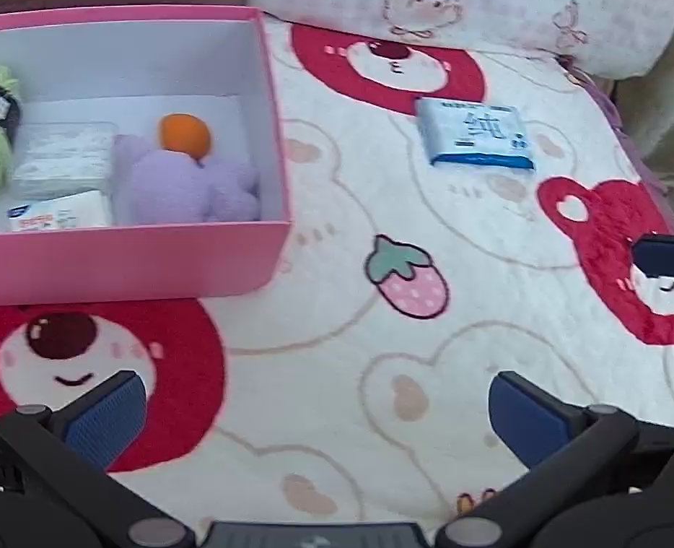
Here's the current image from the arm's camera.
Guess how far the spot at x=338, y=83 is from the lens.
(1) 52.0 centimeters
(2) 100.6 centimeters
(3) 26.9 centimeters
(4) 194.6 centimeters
(1)

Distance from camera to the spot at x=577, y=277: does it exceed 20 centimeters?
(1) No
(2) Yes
(2)

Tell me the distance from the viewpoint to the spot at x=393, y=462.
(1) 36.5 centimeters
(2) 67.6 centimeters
(1)

